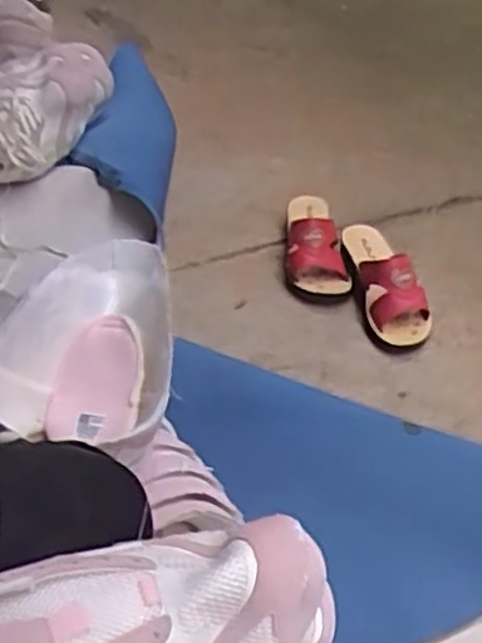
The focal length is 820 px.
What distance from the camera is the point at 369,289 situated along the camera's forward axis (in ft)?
3.55

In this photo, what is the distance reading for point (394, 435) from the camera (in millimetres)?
898

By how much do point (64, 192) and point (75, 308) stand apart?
2.086 feet

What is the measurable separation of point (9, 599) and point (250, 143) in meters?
1.15

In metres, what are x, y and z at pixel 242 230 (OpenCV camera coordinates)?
(0.003, -0.140, 1.258)

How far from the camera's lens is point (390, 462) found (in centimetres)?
89.2

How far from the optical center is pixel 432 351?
1066 millimetres

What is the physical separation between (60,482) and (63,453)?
3.5cm

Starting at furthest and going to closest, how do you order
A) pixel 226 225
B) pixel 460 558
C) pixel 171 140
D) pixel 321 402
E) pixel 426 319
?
1. pixel 171 140
2. pixel 226 225
3. pixel 426 319
4. pixel 321 402
5. pixel 460 558

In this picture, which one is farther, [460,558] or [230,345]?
[230,345]

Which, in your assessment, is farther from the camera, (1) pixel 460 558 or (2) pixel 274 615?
(1) pixel 460 558

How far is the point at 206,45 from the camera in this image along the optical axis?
1729 mm

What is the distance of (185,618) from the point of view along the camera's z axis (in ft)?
1.40

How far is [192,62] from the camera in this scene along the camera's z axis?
1667 mm

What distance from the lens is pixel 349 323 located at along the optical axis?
1.12 meters

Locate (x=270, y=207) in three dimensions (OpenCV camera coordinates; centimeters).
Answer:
(4.6, -17.5, 126.6)

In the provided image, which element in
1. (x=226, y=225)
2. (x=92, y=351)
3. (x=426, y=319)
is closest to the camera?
(x=92, y=351)

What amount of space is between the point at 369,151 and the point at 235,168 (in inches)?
9.74

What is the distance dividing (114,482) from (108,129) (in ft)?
3.25

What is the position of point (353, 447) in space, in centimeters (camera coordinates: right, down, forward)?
(12.7, 14.3, 91.5)

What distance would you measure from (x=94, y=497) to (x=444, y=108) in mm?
1219

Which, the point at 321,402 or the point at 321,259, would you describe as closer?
the point at 321,402

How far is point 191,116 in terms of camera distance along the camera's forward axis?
5.008ft
